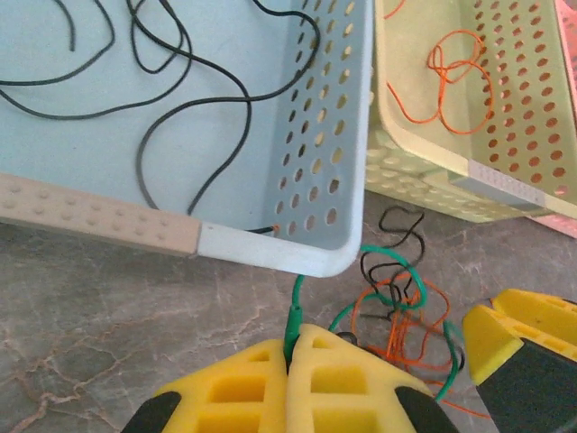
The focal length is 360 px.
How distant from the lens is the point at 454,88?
0.35 metres

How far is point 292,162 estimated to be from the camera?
0.20 m

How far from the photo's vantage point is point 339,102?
0.579 feet

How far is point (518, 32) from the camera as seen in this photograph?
332 millimetres

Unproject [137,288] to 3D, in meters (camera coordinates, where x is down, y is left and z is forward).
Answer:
(0.035, 0.073, 0.176)

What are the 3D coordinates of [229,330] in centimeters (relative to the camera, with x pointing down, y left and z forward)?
(6.2, 3.0, 19.5)

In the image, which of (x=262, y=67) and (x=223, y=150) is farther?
(x=262, y=67)

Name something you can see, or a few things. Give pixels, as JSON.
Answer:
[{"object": "black cable", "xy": [171, 90]}, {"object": "green cable", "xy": [296, 301]}]

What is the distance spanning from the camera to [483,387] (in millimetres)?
171

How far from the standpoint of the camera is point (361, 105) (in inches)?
6.27

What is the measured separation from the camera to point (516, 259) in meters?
0.35

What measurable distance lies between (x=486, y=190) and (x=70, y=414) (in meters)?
0.24

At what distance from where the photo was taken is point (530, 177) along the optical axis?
0.29m

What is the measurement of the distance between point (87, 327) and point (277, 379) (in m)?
0.13

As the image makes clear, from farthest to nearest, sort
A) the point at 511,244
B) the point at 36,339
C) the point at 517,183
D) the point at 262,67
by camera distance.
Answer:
1. the point at 511,244
2. the point at 262,67
3. the point at 517,183
4. the point at 36,339

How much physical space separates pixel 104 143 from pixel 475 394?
1.046 feet

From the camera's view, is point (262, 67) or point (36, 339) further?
point (262, 67)

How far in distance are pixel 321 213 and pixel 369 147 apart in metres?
0.05
